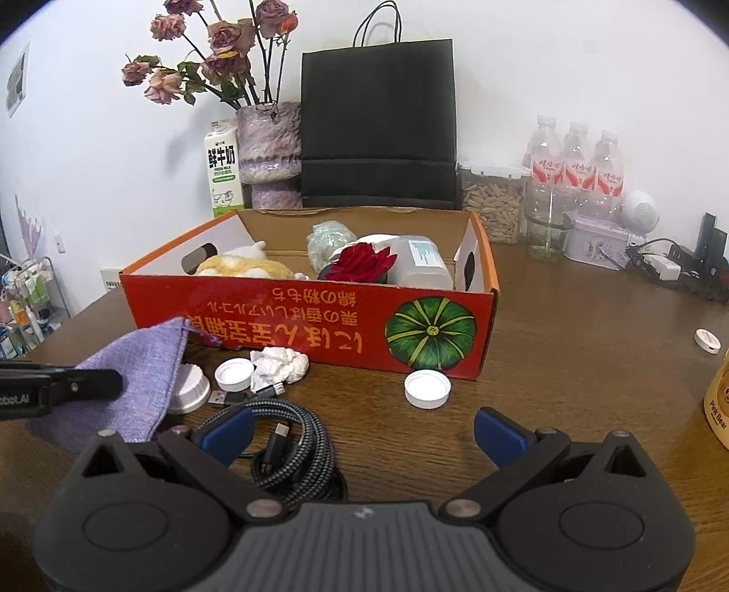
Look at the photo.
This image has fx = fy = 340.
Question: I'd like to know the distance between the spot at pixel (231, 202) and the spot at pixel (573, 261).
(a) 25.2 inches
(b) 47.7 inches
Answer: (a)

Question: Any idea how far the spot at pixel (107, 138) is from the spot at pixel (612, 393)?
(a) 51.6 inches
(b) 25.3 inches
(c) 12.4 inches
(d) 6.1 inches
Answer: (a)

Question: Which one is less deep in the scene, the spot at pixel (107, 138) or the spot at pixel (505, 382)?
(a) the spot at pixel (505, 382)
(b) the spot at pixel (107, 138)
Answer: (a)

